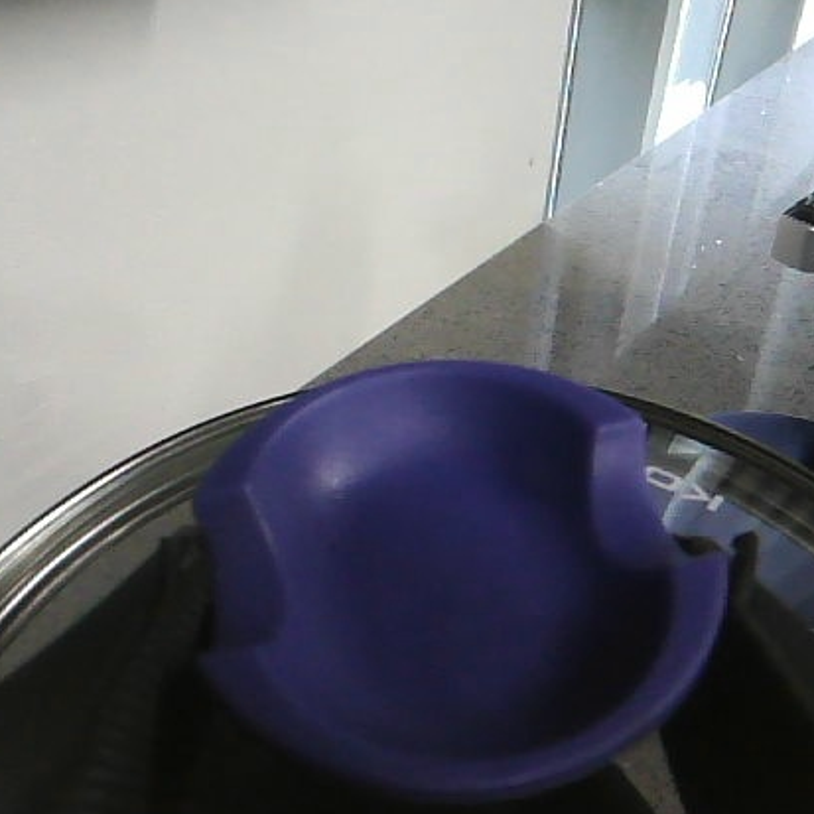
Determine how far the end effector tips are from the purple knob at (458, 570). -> The Euclidean distance from the gripper fingertips to the purple knob at (458, 570) is 1.6 cm.
